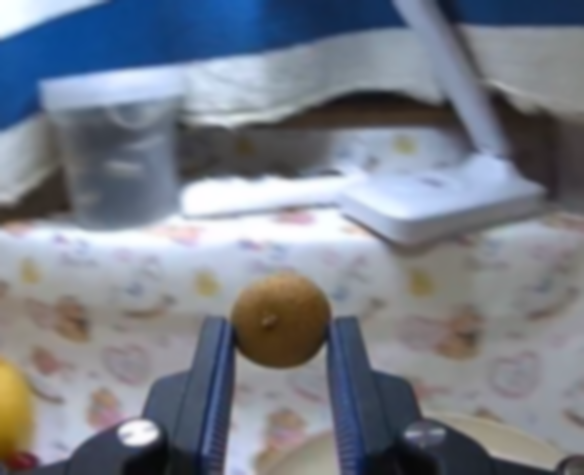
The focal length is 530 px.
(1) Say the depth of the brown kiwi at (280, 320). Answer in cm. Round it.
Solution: 12 centimetres
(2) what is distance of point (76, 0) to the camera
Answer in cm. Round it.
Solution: 36 centimetres
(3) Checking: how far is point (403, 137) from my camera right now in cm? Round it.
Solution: 41 centimetres
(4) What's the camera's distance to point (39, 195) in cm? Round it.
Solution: 40 centimetres
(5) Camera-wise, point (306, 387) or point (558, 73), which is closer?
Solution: point (558, 73)
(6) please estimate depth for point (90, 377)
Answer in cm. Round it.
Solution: 37 centimetres
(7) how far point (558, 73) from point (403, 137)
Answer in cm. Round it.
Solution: 17 centimetres
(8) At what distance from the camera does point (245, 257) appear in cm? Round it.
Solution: 33 centimetres
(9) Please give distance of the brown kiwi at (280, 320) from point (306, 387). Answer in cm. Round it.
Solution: 24 centimetres
